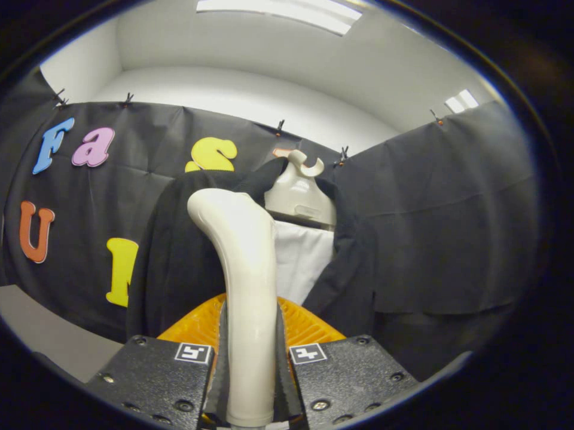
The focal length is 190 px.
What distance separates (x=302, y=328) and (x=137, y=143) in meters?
0.890

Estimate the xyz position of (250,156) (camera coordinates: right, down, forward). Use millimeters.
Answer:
(-154, -300, 815)

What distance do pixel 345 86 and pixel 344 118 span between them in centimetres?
56.2

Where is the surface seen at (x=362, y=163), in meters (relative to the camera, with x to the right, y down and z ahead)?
(0.374, -0.282, 0.861)

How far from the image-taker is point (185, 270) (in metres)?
0.192

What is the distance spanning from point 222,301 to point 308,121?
2.058 meters

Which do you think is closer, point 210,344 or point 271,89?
point 210,344

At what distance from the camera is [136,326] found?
16.6 cm

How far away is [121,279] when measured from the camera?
47.2 cm

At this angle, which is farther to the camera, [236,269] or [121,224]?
[121,224]

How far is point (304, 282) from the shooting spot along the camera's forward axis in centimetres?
26.2

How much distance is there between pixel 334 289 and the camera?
258 mm

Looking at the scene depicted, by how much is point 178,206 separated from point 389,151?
0.840 metres

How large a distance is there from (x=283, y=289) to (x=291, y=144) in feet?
2.924

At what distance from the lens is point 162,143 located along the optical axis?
616 mm

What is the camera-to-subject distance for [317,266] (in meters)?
0.278

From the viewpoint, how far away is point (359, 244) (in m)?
0.313

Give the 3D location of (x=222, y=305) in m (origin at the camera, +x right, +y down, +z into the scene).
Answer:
(-0.039, 0.067, 0.105)

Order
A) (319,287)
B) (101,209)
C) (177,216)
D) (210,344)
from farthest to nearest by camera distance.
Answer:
1. (101,209)
2. (319,287)
3. (177,216)
4. (210,344)

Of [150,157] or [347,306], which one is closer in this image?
[347,306]

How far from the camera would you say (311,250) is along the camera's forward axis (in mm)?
286

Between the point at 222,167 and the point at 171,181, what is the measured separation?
525 millimetres

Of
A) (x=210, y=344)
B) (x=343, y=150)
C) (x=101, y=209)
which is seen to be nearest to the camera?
(x=210, y=344)
